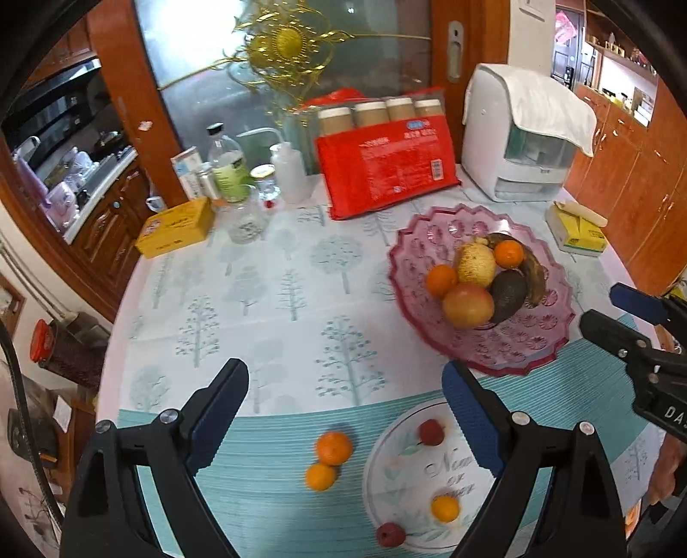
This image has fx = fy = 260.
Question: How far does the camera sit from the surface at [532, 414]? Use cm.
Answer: 25.5 centimeters

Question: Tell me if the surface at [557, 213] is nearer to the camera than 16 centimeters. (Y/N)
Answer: N

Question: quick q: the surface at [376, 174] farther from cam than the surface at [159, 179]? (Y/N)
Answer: N

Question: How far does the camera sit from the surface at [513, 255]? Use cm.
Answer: 30.5 centimeters

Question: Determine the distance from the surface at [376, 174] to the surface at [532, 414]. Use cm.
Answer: 44.8 centimeters

